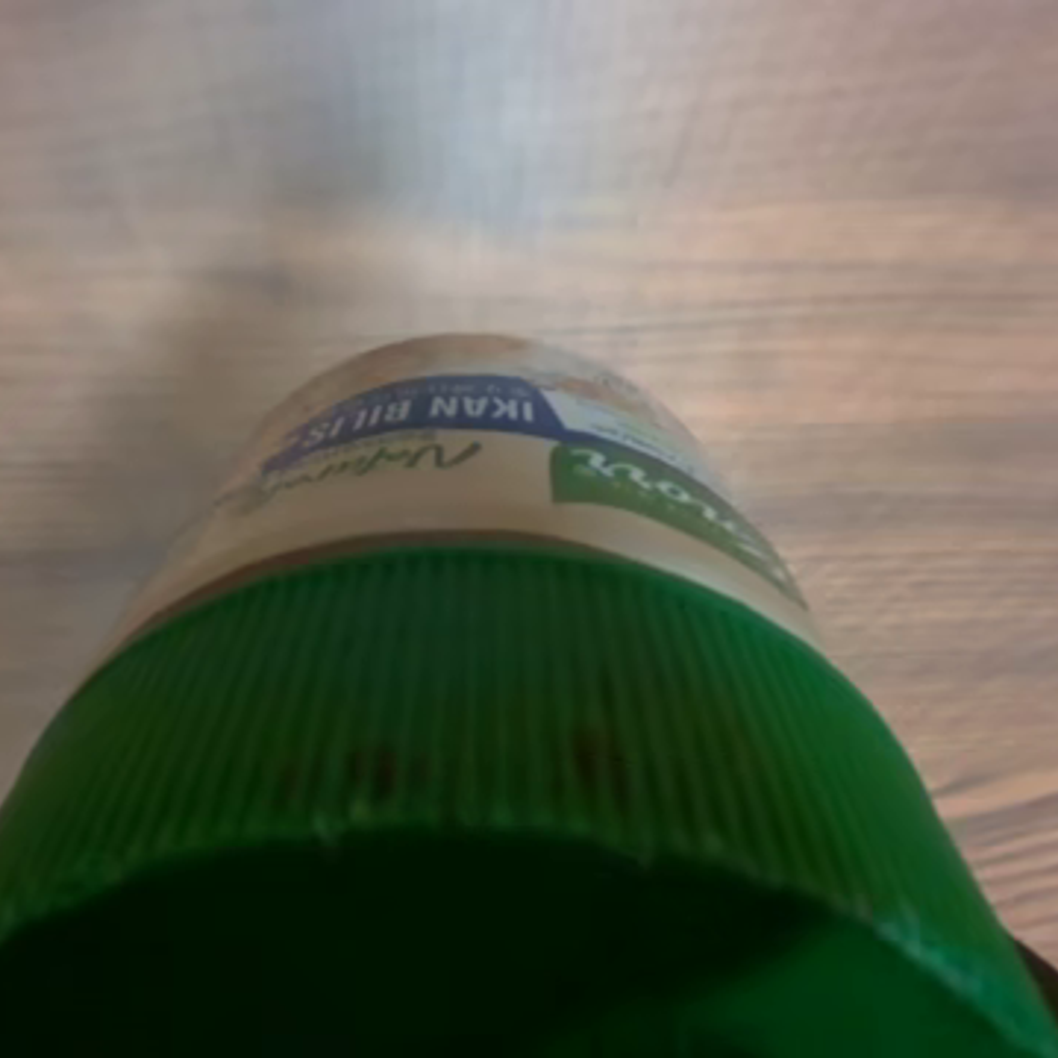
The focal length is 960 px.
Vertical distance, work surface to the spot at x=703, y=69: 0mm
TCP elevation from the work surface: 160mm
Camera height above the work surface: 242mm
